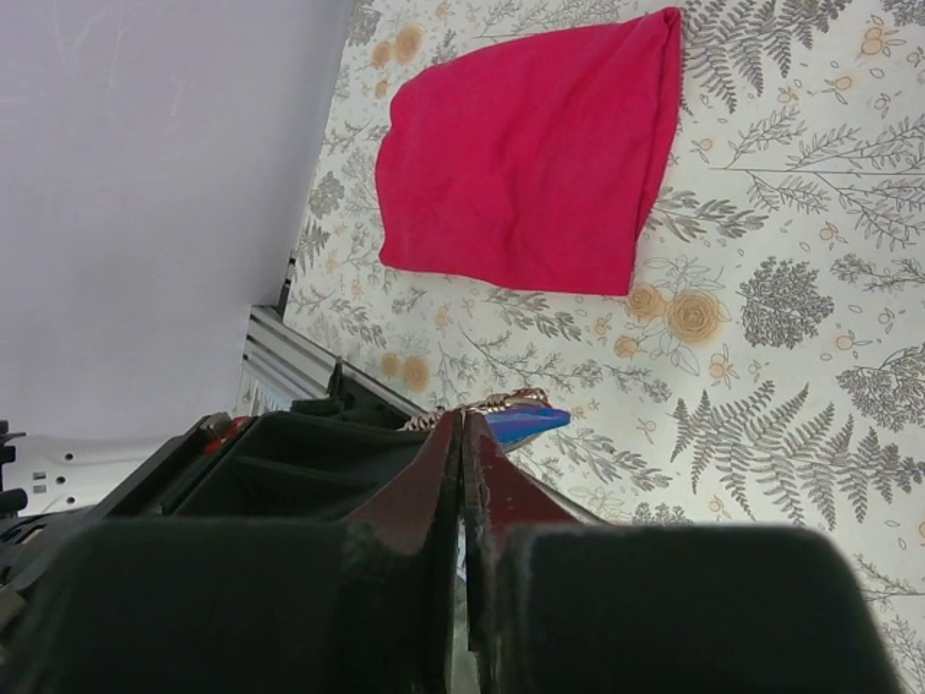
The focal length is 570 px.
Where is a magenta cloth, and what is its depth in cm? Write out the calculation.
Position in the image: (522, 165)
Edges: (528, 38), (528, 289)
Span in pixels = 289 - 38 = 251 px
Real span ~ 22.1 cm
Depth = focal length * real span / span in pixels = 570 * 22.1 / 251 = 50.2 cm
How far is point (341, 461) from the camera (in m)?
0.194
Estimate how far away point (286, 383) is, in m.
0.744
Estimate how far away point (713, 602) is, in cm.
3.1
